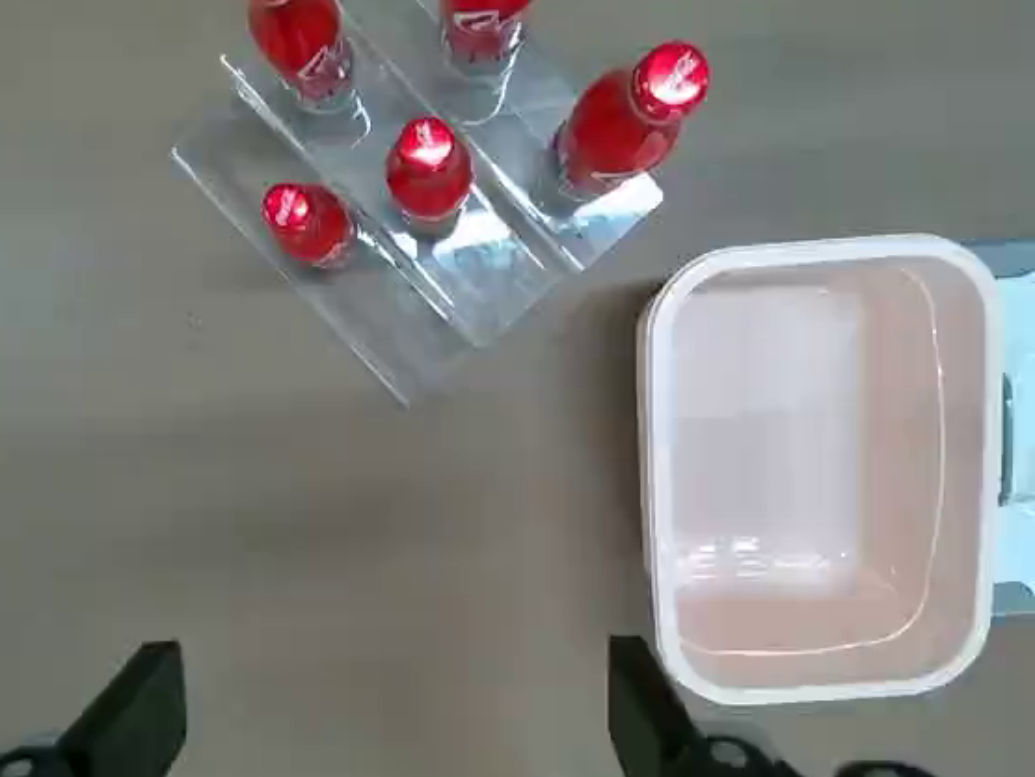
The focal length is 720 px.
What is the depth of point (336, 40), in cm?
41.9
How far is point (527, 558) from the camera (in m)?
0.660
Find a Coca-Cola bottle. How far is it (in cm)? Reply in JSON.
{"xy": [430, 174], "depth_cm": 35.7}
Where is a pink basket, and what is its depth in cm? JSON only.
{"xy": [972, 481], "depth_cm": 52.1}
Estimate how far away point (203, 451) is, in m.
0.650
